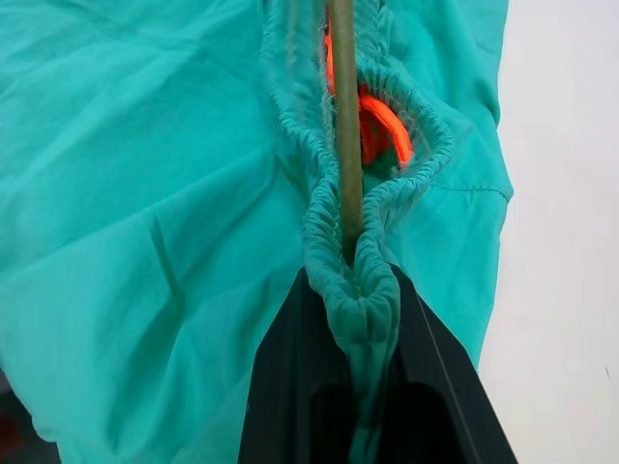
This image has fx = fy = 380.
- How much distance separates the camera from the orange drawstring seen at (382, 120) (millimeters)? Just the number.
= 110
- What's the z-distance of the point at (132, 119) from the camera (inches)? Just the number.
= 5.6
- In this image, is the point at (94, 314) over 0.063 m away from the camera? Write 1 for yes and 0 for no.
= 1
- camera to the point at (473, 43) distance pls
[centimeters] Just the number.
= 17.3
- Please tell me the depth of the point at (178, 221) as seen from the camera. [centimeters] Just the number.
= 11.8
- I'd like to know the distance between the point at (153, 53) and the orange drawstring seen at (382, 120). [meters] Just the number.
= 0.105
